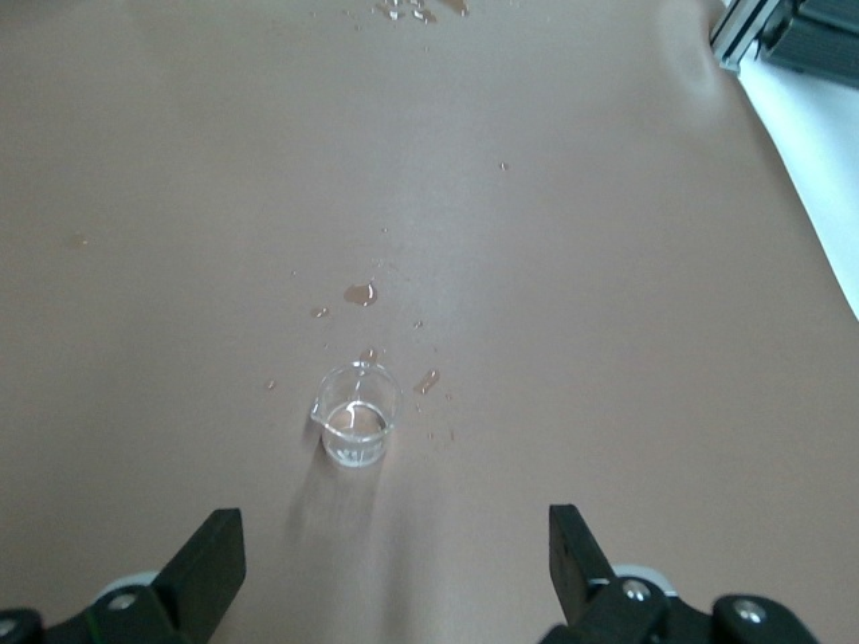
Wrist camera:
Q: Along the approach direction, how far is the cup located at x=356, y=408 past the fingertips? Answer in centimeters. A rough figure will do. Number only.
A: 20
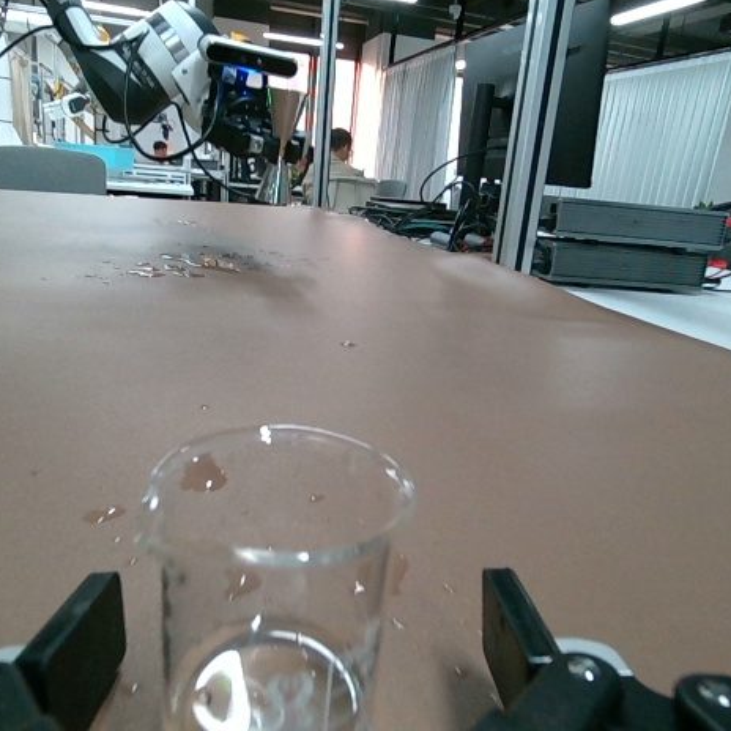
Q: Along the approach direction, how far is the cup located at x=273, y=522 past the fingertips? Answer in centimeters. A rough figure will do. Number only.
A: 5
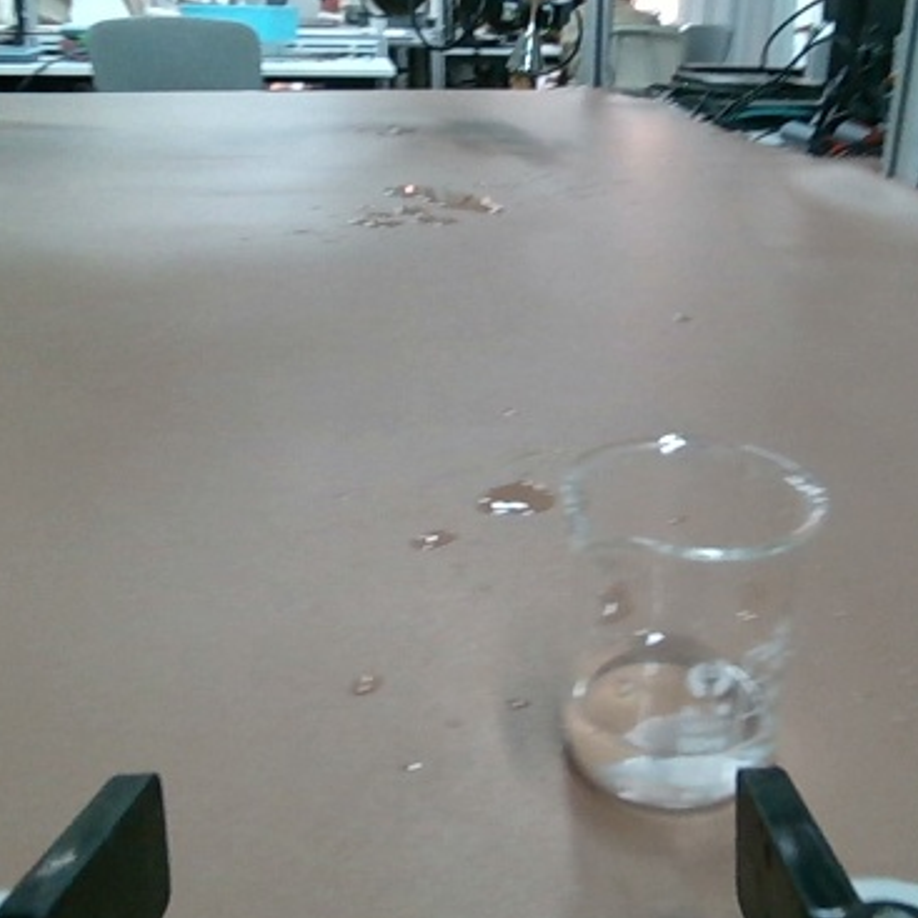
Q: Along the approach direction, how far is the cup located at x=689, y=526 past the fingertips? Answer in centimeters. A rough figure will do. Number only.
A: 4
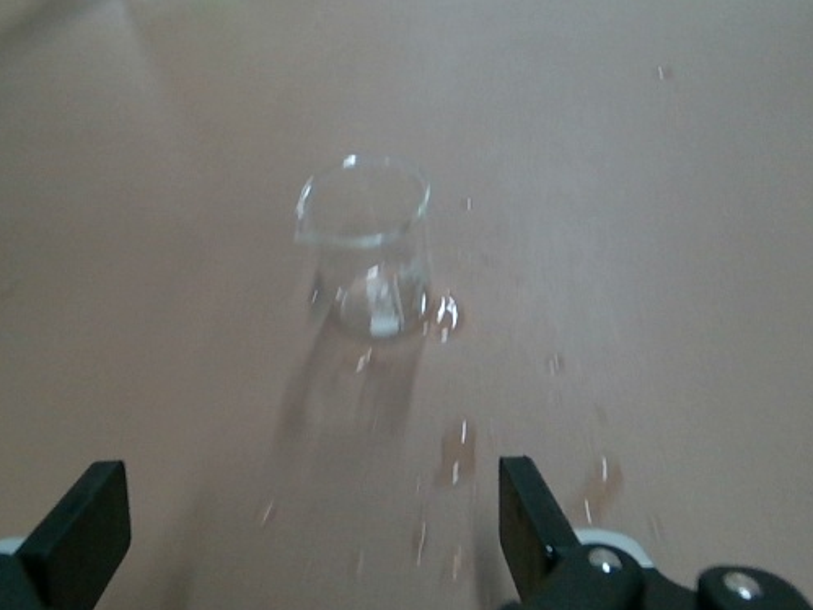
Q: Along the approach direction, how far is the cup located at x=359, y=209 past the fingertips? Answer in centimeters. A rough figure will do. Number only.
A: 17
